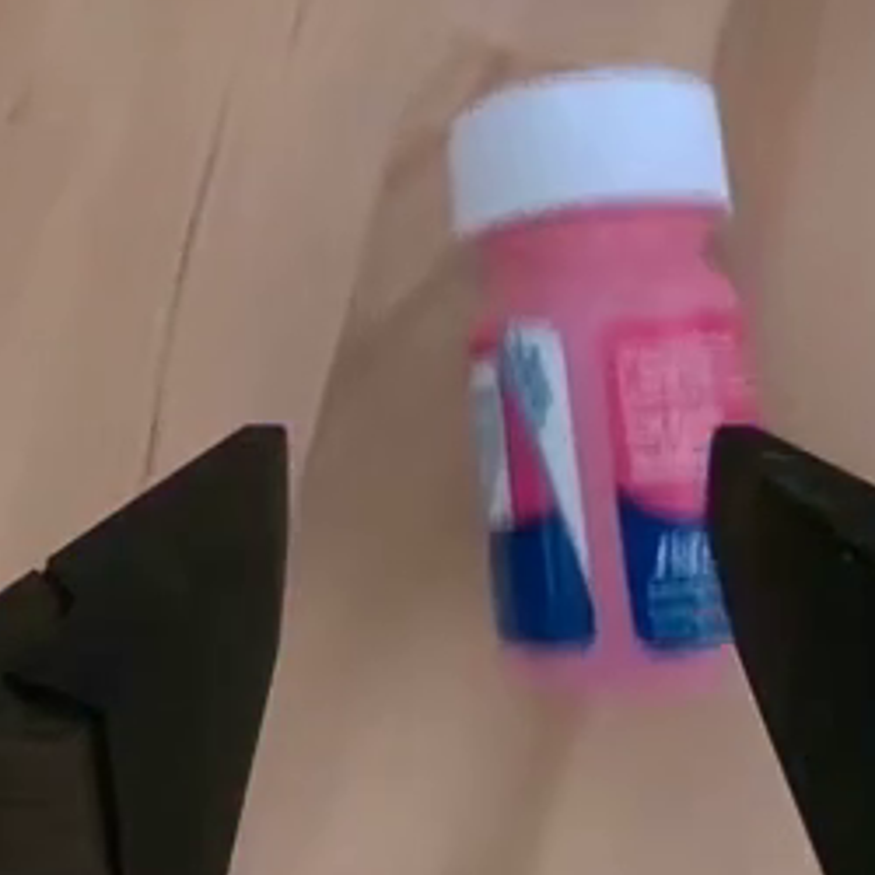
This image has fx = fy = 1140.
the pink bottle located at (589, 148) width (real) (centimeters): 3
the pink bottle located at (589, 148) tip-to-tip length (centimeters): 7
